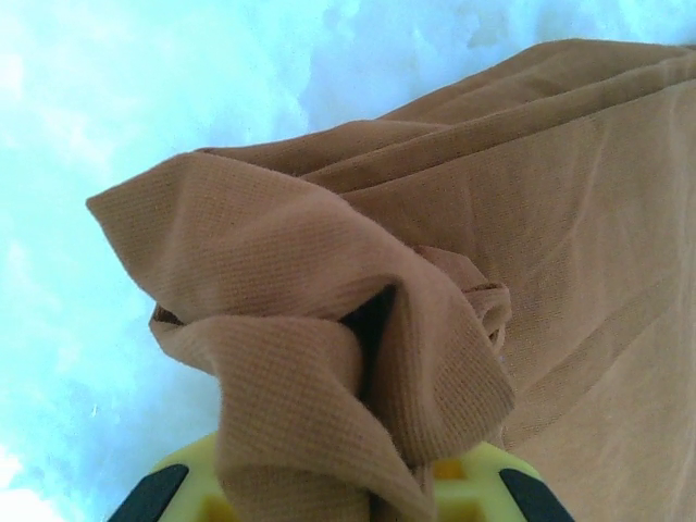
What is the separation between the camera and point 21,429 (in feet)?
0.386

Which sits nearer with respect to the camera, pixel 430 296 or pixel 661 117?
pixel 430 296

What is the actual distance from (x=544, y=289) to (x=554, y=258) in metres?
0.012

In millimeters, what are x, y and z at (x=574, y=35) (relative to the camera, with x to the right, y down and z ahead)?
(95, -94, 172)

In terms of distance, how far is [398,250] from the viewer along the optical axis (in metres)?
0.072

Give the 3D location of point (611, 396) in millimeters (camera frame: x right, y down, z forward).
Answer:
(118, 57, 185)

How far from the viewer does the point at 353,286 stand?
6.7cm

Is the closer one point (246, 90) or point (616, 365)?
point (246, 90)

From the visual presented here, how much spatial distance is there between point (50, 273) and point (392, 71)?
12.3 centimetres

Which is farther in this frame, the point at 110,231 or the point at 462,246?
the point at 462,246

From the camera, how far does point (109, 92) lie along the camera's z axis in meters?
0.118

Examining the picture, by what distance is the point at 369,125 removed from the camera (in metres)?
0.133

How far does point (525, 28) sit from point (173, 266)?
16.2 centimetres

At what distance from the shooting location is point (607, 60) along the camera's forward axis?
16.2 cm

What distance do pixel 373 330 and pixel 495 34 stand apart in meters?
0.142

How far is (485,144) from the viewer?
5.53 inches

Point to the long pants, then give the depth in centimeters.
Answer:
(566, 218), 15.8 centimeters

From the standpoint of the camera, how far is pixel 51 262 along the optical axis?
117mm
